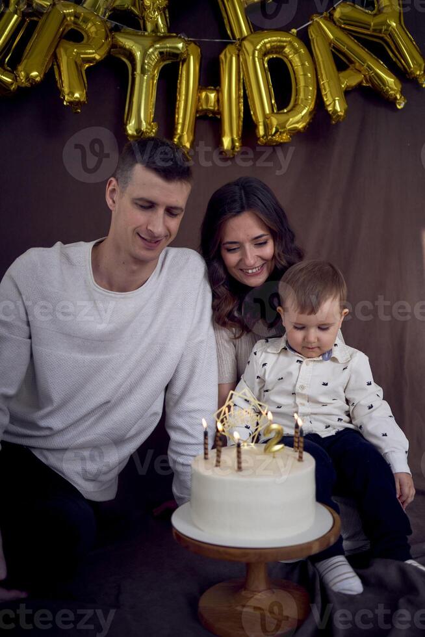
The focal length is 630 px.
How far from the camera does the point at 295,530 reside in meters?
1.27

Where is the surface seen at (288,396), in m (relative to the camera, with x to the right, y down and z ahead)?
(0.22, 0.23, 1.83)

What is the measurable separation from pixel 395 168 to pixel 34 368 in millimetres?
1712

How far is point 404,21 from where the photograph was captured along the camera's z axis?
2605mm

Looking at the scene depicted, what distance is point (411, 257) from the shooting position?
266 cm

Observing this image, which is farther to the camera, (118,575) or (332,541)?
(118,575)

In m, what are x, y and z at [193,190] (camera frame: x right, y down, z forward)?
(-0.07, -0.51, 2.52)

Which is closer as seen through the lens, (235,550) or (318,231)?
(235,550)

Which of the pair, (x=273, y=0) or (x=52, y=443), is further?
(x=273, y=0)

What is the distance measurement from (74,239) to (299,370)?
3.52ft

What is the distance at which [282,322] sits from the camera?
6.40 feet

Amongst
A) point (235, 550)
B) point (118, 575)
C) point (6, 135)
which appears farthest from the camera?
point (6, 135)

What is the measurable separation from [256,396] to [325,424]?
0.22 m

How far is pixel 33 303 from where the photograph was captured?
5.74ft

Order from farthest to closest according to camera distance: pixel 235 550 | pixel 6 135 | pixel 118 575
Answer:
pixel 6 135, pixel 118 575, pixel 235 550

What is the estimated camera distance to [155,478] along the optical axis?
240 cm

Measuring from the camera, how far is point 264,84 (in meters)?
2.33

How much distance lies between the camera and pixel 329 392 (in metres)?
1.81

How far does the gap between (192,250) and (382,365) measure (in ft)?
3.57

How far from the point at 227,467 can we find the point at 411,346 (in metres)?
1.58

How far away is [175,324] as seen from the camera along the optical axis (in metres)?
1.84

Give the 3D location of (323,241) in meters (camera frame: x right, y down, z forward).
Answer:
(0.45, -0.32, 2.57)

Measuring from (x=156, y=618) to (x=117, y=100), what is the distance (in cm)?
181
